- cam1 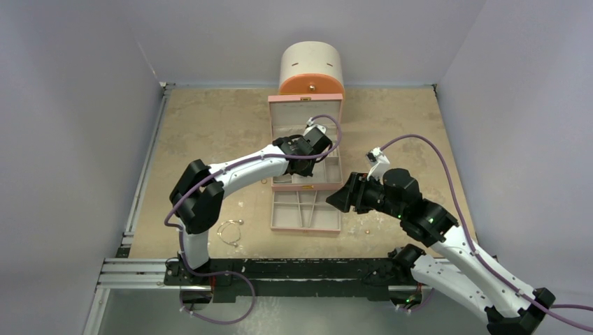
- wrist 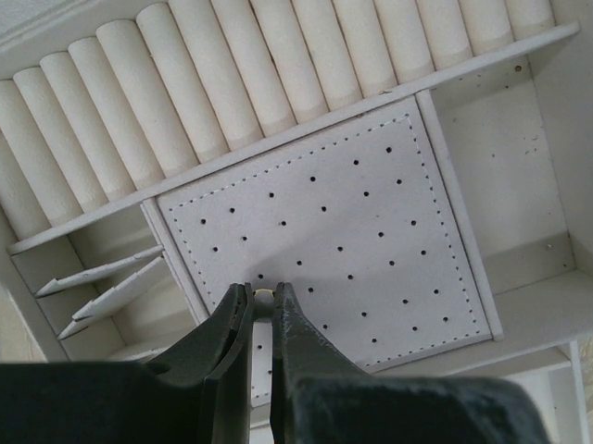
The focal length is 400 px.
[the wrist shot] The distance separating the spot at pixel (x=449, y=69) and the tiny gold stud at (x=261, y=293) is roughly 9.5 cm.
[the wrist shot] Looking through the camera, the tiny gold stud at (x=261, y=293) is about 12.7 cm away.
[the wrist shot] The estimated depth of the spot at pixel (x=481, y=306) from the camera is 15.1 cm.
